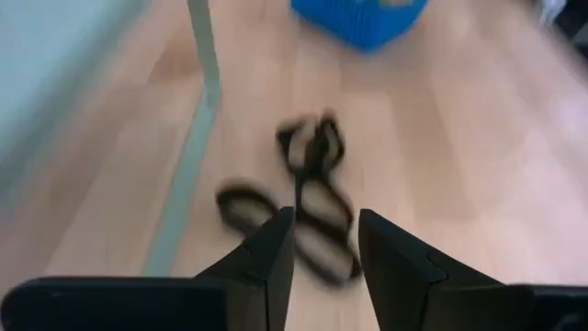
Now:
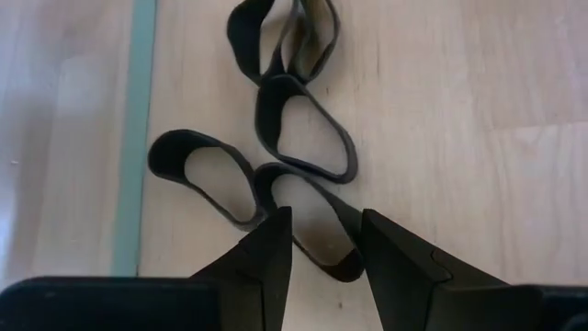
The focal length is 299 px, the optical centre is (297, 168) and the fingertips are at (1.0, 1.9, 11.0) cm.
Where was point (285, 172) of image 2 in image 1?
[304, 222]
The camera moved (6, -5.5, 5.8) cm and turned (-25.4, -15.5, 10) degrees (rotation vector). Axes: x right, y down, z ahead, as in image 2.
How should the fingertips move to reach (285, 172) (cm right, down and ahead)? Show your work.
Same point in image 1: (304, 222)
Lens distortion: small
With the camera's turn undone = (304, 222) rotated by (25.4, 15.5, -10) degrees = (387, 76)
Parallax in x = 387 - 285 = 102 px
Pixels from centre = 387 - 297 = 90 px
Depth = (focal length * move right - pixels from centre * move ahead) / parallax = (299 * 6 - 90 * 5.8) / 102 = (1794 - 522) / 102 = 1272 / 102 = 12.5 cm
Right of the camera = (x - centre x) * depth / focal length = (285 - 297) * 12.5 / 299 = -0.5 cm
Down from the camera = (y - centre y) * depth / focal length = (172 - 168) * 12.5 / 299 = 0.2 cm
From the fingertips = (right, down, depth) - fingertips = (-0.5, 0.2, 12.5) - (1.0, 1.9, 11.0) = (-1.5, -1.7, 1.5) cm
If I closed now, would that point be between the fingertips? no
